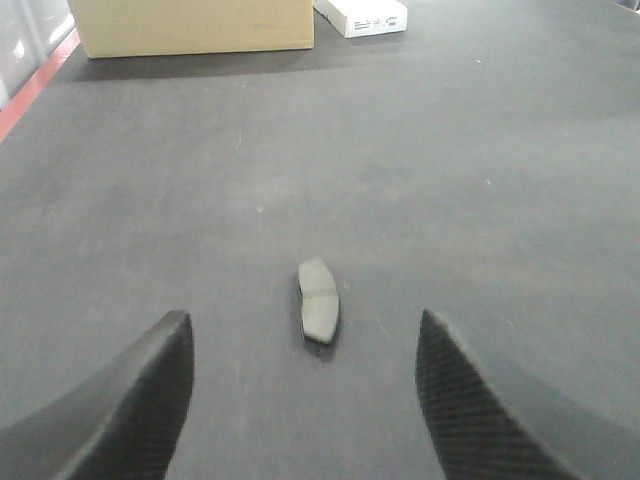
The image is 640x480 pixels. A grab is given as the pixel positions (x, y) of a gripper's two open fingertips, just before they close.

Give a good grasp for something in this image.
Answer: [[288, 306], [349, 301]]

